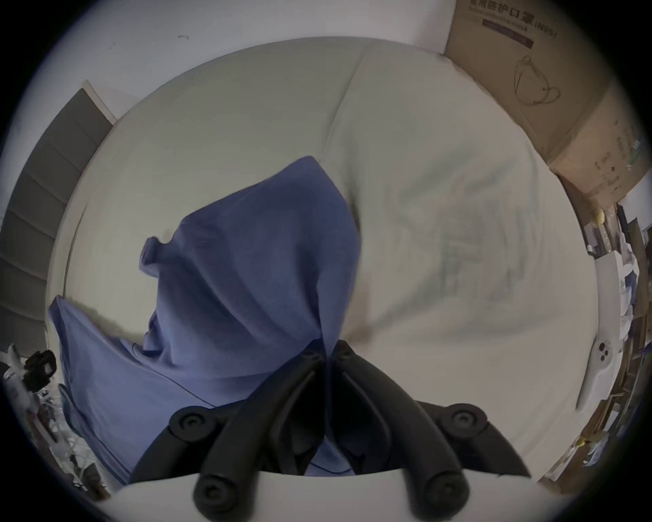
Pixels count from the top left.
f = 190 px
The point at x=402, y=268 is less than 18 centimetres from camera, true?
yes
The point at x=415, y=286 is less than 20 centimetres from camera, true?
yes
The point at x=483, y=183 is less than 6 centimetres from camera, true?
no
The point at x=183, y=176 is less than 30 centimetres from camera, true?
yes
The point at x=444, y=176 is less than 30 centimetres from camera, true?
yes
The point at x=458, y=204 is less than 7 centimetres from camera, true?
no
